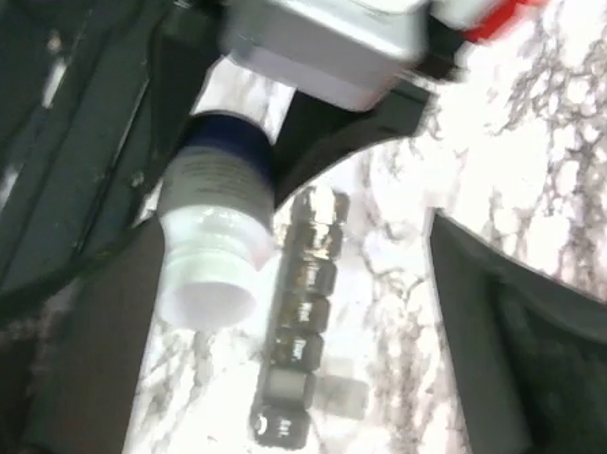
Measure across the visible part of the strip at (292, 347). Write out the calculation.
Real size ≈ 19.4 cm
Edge pixels: (275, 446), (320, 194)
Size in the image = √((320 − 275)² + (446 − 194)²) = 256 px
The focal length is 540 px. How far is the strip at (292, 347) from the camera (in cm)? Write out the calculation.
Depth = focal length × real size ÷ size in the image = 540 × 19.4 ÷ 256 = 40.9 cm
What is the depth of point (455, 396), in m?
0.457
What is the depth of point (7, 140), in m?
0.412
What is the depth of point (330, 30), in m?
0.117
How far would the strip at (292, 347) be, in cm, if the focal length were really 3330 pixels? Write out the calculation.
Depth = focal length × real size ÷ size in the image = 3330 × 19.4 ÷ 256 = 252.4 cm
